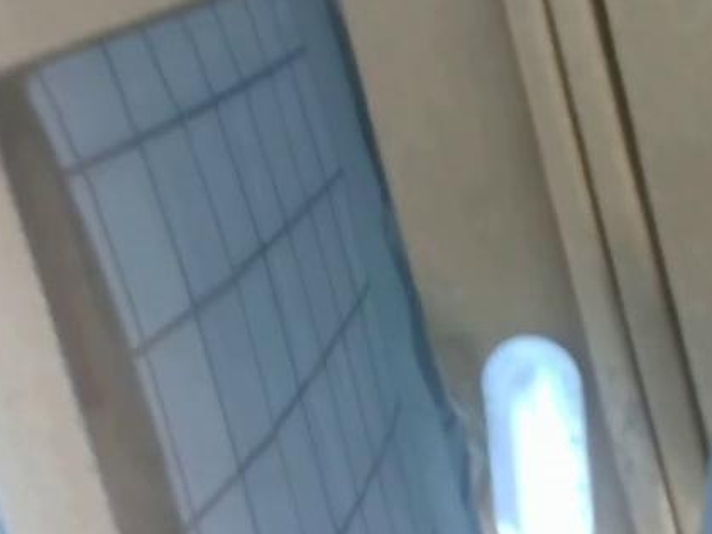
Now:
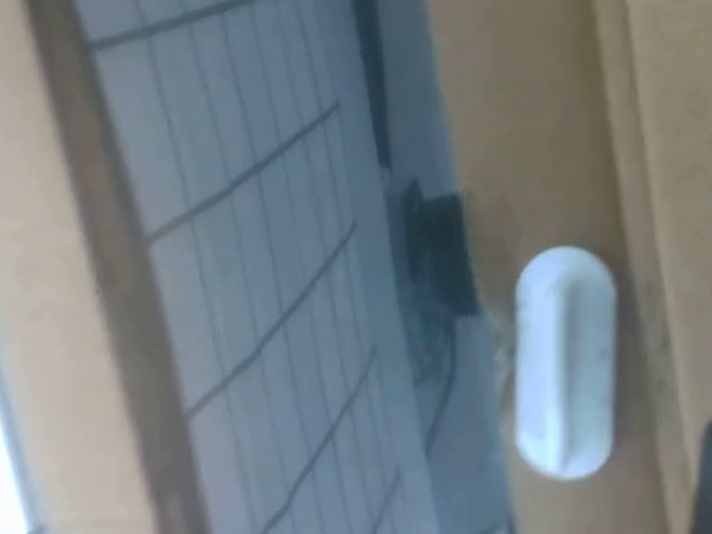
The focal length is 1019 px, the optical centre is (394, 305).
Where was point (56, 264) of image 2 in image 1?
[41, 392]
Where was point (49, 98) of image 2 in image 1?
[25, 235]
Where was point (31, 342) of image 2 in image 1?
[22, 469]
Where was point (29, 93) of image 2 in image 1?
[6, 232]
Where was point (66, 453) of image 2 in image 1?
out of view
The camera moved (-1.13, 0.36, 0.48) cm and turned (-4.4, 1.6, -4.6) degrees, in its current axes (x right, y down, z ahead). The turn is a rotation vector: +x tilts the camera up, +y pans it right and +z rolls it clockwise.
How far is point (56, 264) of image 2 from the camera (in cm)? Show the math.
In image 1: (41, 392)
Lens distortion: small
Corrected for the turn = (41, 392) rotated by (4.4, -1.6, 4.6) degrees = (7, 284)
Shift in x = 7 − 56 = -49 px
Pixels from centre = 7 − 394 = -387 px
Depth = (focal length × move right − pixels from centre × move ahead) ÷ shift = (1019 × (-1.13) − (-387) × 0.48) ÷ (-49) = (-1151.47 − (-185.76)) ÷ (-49) = -965.71 ÷ (-49) = 19.7 cm
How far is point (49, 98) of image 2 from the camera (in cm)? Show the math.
In image 1: (25, 235)
Lens distortion: small
Corrected for the turn = (25, 235) rotated by (4.4, -1.6, 4.6) degrees = (-1, 123)
Shift in x = -1 − 49 = -50 px
Pixels from centre = -1 − 394 = -395 px
Depth = (focal length × move right − pixels from centre × move ahead) ÷ shift = (1019 × (-1.13) − (-395) × 0.48) ÷ (-50) = (-1151.47 − (-189.6)) ÷ (-50) = -961.87 ÷ (-50) = 19.2 cm
